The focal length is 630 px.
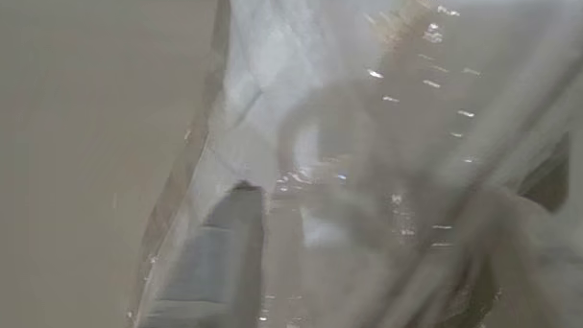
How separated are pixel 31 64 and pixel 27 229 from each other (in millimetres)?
83

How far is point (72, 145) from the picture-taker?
29.9cm

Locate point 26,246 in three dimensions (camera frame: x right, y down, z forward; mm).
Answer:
(-136, 43, 326)

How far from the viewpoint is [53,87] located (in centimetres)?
30.2

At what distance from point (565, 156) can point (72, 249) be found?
9.07 inches

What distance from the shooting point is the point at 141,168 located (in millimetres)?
277

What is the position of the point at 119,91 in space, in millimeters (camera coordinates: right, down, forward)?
(-74, -30, 280)

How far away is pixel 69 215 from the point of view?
12.03 inches

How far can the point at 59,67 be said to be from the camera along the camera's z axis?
29.8 centimetres

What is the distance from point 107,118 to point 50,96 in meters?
0.038

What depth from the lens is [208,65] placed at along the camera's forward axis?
0.252 m

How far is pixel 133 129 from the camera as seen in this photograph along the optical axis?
277mm

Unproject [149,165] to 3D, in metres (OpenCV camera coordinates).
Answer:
(-0.061, 0.001, 0.275)

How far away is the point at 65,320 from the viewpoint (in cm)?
31.6

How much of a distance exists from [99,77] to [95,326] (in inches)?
4.72

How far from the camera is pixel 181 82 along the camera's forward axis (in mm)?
261
